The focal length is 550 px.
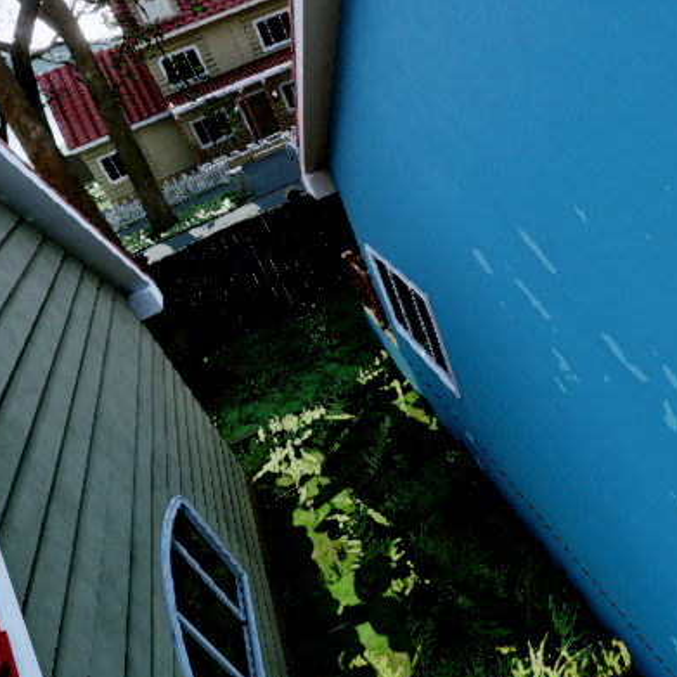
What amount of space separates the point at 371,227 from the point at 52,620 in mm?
4954

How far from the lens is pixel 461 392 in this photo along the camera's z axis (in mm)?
6089

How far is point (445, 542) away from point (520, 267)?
4.23m

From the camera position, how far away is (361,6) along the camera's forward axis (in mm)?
3734

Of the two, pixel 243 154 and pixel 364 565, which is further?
pixel 243 154

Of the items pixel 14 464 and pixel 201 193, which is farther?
pixel 201 193

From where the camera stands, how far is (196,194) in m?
27.4

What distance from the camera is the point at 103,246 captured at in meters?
6.12

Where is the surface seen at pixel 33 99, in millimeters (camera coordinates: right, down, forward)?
(-4667, -3699, 9318)

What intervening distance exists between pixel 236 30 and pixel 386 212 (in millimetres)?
27258

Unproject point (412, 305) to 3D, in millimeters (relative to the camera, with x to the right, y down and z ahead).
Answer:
(906, -383, 6496)

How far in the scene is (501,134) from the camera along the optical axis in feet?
8.96

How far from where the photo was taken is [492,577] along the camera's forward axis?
5.88 meters

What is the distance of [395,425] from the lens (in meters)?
8.45

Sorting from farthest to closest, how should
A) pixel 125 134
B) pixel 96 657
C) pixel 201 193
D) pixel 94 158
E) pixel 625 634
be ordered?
pixel 94 158 → pixel 201 193 → pixel 125 134 → pixel 625 634 → pixel 96 657

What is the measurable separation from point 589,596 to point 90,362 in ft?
16.4

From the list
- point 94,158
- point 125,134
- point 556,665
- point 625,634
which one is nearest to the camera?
point 625,634

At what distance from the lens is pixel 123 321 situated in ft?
21.3

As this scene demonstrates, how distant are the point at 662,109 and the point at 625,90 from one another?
17 centimetres

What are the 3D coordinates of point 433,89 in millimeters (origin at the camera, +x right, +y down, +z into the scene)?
(571, -1453, 3244)

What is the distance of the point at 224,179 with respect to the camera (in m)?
27.0

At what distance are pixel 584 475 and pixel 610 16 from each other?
116 inches
